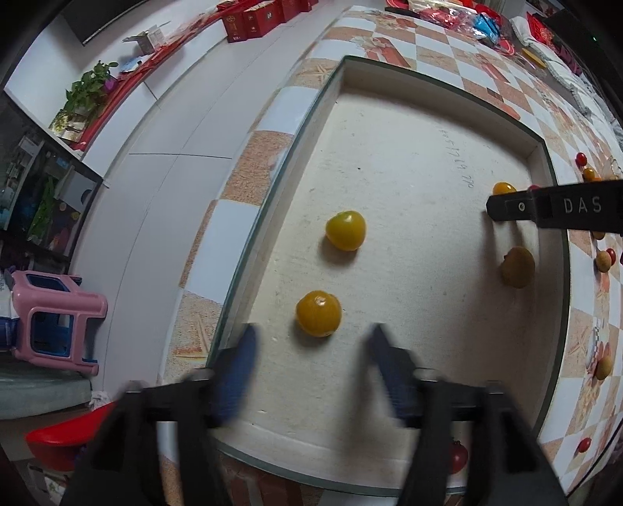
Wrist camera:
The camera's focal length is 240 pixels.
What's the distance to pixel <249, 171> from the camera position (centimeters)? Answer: 15.8
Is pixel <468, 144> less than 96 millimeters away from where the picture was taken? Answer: No
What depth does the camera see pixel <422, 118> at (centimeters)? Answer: 16.4
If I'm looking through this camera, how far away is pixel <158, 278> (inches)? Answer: 29.9
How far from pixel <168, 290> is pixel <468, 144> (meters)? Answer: 0.904
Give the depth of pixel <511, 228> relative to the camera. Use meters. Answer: 0.139
